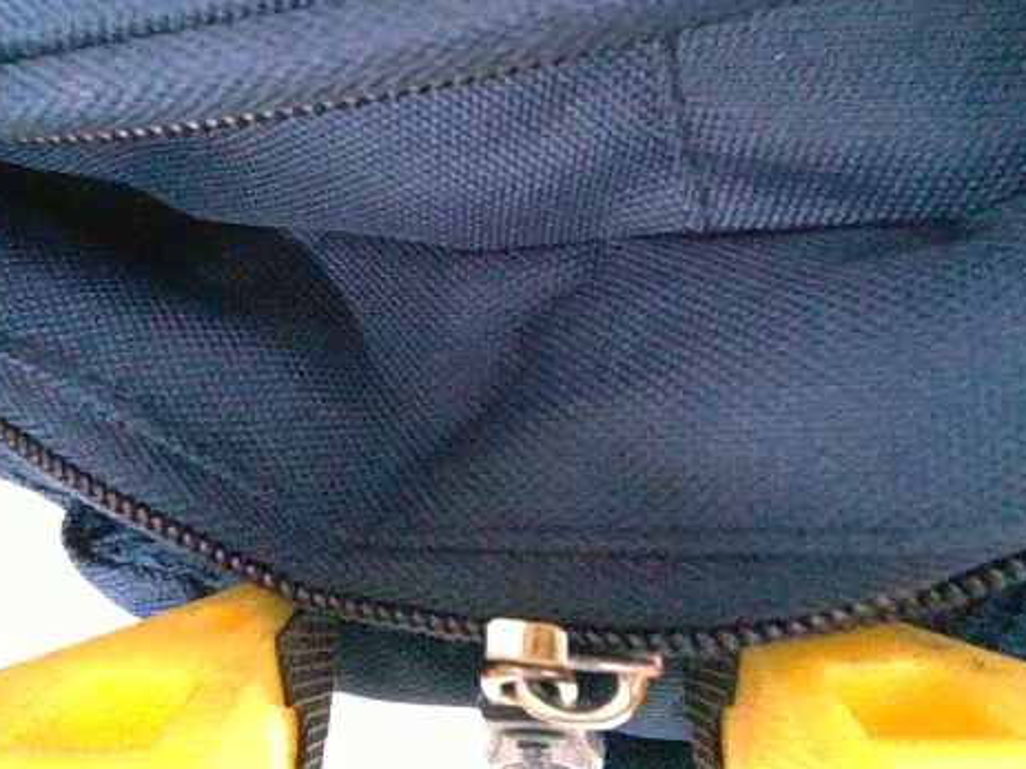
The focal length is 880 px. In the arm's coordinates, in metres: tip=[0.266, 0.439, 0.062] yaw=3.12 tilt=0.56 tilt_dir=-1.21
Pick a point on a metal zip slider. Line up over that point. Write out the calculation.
Metal zip slider: pixel (546, 734)
Where the gripper would land: (511, 618)
Offset right in the picture ≈ 0.006 m
Offset up in the picture ≈ -0.008 m
Picture right, in the arm's axes = (cos(yaw), sin(yaw)) = (cos(3.12), sin(3.12)) = (-1.000, 0.022)
Picture up, in the arm's axes = (-sin(yaw), cos(yaw)) = (-0.022, -1.000)
Move = offset right × picture right + offset up × picture up = 0.006 × (-1.000, 0.022) + (-0.008) × (-0.022, -1.000) = (-0.006, 0.008) m
New position = tip + move = (0.266, 0.439) + (-0.006, 0.008) = (0.260, 0.447) m
Distance to move = √((-0.006)² + 0.008²) = 0.010 m
Lined up already (within 0.02 m)? 0.010 < 0.02, so yes
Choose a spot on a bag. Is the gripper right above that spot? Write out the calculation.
Bag: pixel (617, 196)
Where the gripper would land: (511, 618)
Offset right in the picture ≈ 0.014 m
Offset up in the picture ≈ 0.041 m
Picture right, in the arm's axes = (cos(yaw), sin(yaw)) = (cos(3.12), sin(3.12)) = (-1.000, 0.022)
Picture up, in the arm's axes = (-sin(yaw), cos(yaw)) = (-0.022, -1.000)
Move = offset right × picture right + offset up × picture up = 0.014 × (-1.000, 0.022) + 0.041 × (-0.022, -1.000) = (-0.015, -0.041) m
New position = tip + move = (0.266, 0.439) + (-0.015, -0.041) = (0.251, 0.398) m
Distance to move = √((-0.015)² + (-0.041)²) = 0.044 m
Lined up (within 0.02 m)? 0.044 ≥ 0.02, so no
